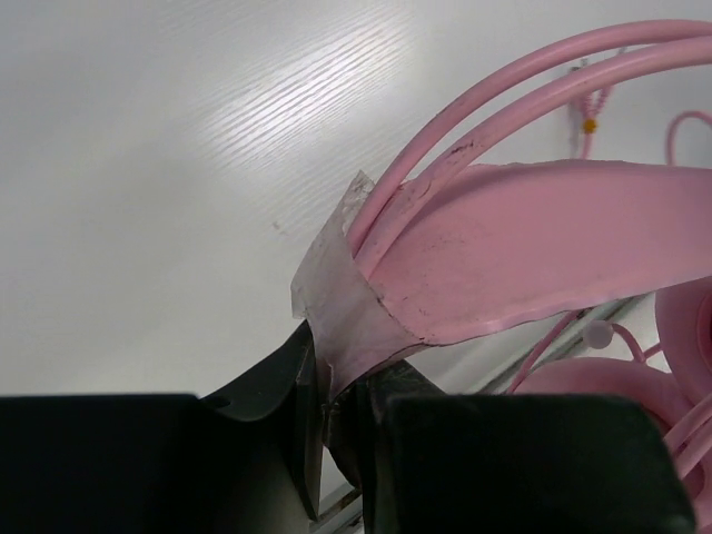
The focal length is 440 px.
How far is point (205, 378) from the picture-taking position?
306 mm

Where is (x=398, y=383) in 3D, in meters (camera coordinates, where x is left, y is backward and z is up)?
(-0.007, -0.082, -0.021)

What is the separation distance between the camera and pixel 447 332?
0.291ft

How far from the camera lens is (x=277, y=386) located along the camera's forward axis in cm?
7.9

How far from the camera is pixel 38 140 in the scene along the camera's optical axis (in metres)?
0.28

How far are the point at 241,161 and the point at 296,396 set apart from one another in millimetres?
265

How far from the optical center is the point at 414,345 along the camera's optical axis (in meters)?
0.09

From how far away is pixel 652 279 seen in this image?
8.7cm

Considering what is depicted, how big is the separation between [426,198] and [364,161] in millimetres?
240

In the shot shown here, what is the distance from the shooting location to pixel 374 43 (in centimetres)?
32.8

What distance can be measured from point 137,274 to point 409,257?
10.13 inches

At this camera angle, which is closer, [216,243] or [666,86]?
[216,243]

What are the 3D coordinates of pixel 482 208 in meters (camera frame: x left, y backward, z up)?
(-0.028, -0.099, 0.015)

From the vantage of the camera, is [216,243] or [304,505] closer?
[304,505]

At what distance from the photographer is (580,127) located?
14.36 inches

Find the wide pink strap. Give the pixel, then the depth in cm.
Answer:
(534, 255), 9.2 cm

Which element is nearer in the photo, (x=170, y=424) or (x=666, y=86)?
(x=170, y=424)

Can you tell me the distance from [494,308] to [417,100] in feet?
0.94
